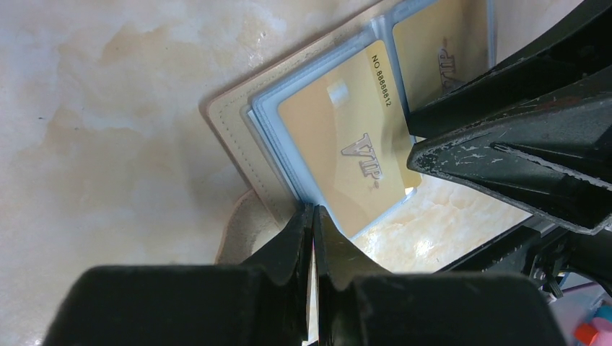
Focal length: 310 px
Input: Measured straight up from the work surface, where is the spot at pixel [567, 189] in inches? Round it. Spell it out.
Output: Three inches.
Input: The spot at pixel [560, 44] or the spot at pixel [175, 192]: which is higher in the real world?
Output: The spot at pixel [560, 44].
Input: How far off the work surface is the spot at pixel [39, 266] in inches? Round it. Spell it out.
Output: Zero inches.
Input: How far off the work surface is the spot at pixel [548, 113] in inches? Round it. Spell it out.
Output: Three inches.
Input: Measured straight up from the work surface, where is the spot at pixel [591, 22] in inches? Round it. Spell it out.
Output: Two inches.
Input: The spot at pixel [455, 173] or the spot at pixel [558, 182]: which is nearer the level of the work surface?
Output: The spot at pixel [455, 173].
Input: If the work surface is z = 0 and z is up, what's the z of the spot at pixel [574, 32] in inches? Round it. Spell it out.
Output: Two inches.
